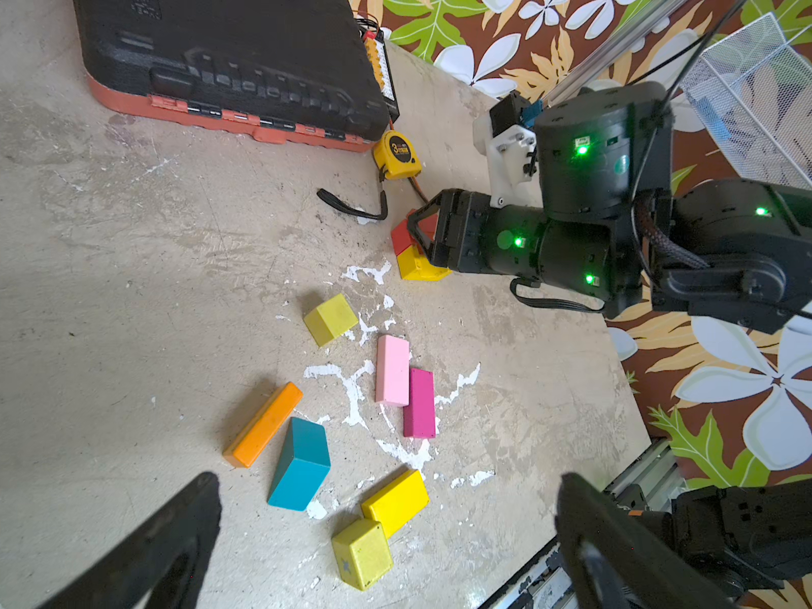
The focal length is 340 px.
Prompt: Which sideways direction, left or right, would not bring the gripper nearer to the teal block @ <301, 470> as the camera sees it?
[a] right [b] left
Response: [a]

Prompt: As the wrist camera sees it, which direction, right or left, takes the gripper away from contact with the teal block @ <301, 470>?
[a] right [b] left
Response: [a]

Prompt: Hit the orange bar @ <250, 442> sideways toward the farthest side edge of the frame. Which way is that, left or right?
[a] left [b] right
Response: [b]

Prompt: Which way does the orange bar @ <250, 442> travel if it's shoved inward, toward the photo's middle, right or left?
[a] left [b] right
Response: [b]

